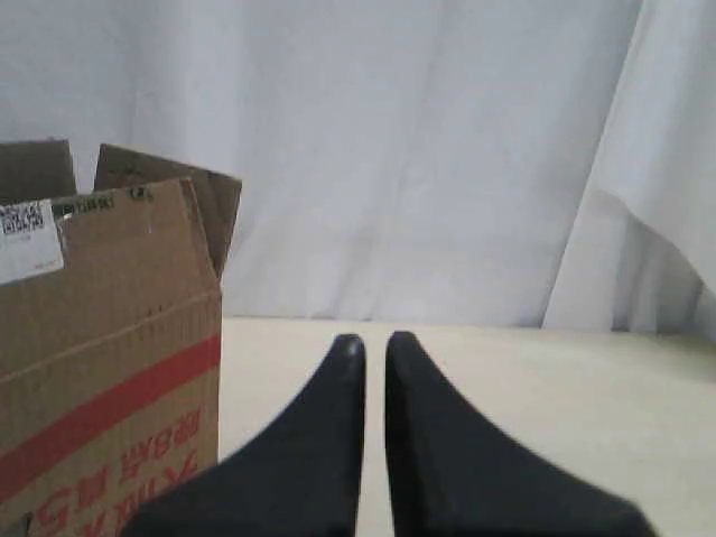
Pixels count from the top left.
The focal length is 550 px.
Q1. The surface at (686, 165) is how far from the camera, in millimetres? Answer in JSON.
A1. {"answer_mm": 649}

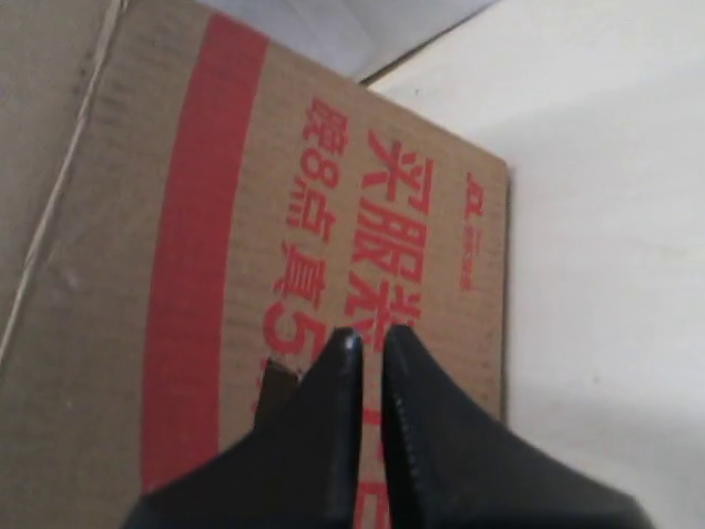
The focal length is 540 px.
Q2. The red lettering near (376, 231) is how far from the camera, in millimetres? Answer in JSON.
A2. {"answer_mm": 203}

